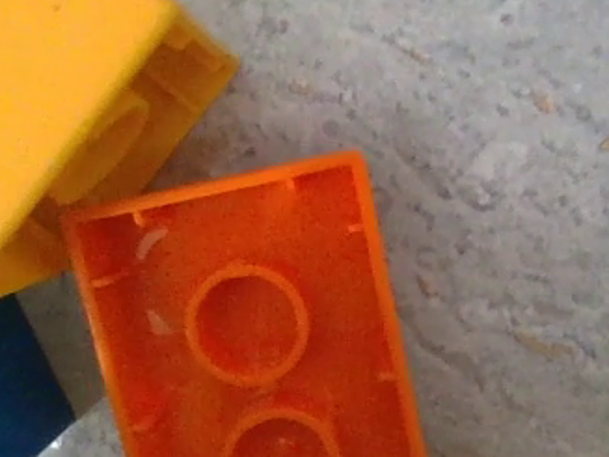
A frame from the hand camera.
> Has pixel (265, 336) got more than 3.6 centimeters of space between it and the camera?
Yes.
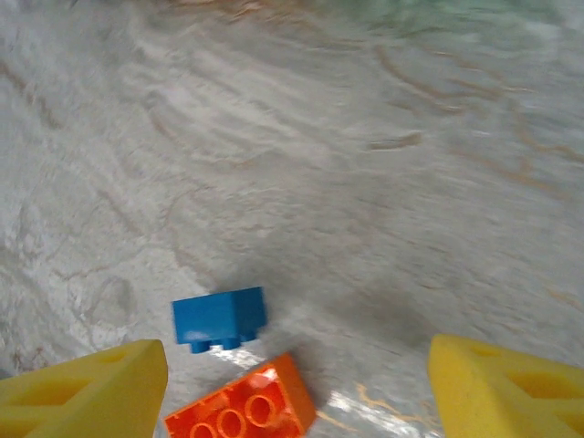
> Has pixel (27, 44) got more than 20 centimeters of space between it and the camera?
Yes.
